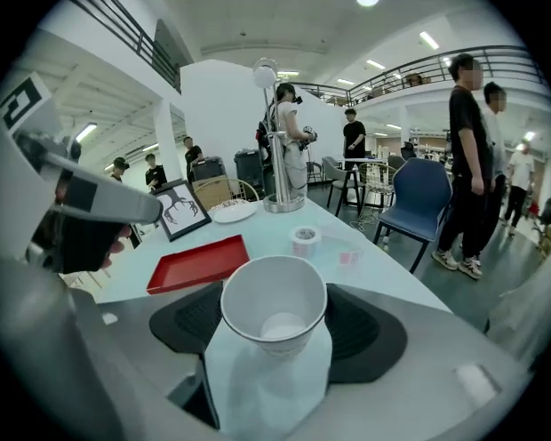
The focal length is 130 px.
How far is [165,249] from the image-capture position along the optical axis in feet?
0.992

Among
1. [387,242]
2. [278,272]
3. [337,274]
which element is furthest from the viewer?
[387,242]

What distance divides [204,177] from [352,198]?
2.607 m

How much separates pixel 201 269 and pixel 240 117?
3.103 m

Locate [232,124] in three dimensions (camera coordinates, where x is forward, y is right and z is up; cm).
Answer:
(235.8, -88.5, 196.1)

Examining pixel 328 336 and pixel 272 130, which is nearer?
pixel 328 336

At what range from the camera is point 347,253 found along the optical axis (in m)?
0.201

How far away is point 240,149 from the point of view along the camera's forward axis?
257.8 centimetres

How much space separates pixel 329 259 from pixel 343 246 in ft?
0.124

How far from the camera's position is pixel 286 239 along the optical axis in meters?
0.282

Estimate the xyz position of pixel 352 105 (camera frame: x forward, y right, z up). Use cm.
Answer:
(346.4, 268.6, 403.2)

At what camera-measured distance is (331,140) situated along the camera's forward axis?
2885mm

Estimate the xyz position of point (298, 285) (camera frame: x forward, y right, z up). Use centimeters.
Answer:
(10.1, 1.8, -5.2)

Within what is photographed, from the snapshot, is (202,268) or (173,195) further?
(173,195)

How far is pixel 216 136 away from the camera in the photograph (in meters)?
2.392

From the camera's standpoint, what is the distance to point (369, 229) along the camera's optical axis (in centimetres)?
134.7

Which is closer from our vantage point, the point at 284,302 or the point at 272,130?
the point at 284,302

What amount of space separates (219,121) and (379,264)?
3255 millimetres

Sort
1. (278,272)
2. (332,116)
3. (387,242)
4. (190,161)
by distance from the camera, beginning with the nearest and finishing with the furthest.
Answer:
1. (278,272)
2. (387,242)
3. (190,161)
4. (332,116)

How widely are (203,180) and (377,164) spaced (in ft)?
8.760

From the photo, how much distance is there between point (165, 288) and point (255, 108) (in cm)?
324.2

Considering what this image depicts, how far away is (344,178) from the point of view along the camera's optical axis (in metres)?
1.407

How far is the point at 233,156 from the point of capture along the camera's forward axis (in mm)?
2597
